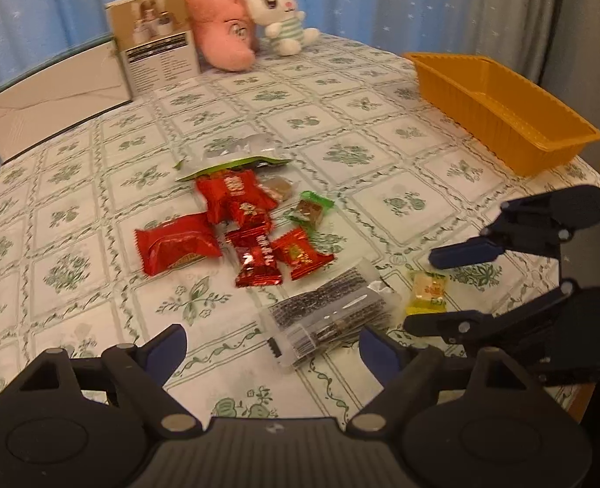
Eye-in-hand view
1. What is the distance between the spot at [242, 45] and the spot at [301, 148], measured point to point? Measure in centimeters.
30.8 centimeters
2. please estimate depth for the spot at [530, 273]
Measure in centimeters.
23.2 centimeters
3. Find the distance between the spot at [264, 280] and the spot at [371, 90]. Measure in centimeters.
36.8 centimeters
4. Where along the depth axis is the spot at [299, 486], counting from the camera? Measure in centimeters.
4.3 centimeters
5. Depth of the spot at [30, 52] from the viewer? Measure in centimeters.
50.4 centimeters
